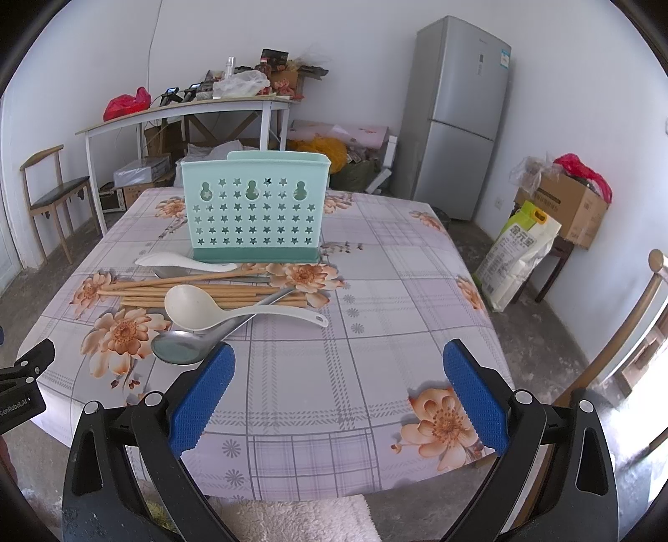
[INFO] pixel 522,276 vs pixel 139,209 depth delta (cm): 52.6
[INFO] excess range of pixel 204,76 relative to pixel 499,81 (cm): 32.4
[INFO] pixel 233,172 camera depth (cm): 26.8
[INFO] measured depth of pixel 265,176 (cm): 27.9
